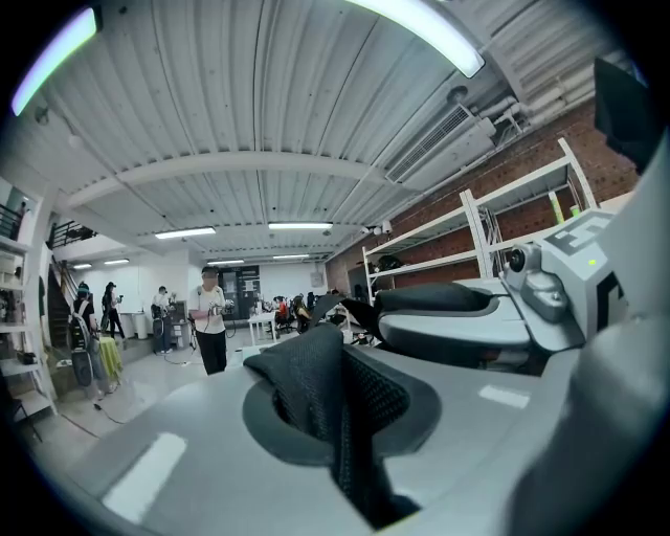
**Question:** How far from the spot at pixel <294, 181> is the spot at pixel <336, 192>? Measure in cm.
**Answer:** 77.8cm

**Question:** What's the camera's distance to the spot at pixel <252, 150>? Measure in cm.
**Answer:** 147.9cm

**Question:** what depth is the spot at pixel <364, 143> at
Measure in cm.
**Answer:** 162.5cm

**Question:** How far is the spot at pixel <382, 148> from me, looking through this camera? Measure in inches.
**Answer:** 67.0in

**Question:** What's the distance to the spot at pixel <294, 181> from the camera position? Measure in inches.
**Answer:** 87.6in

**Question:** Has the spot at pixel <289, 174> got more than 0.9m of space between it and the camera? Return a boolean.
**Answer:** true

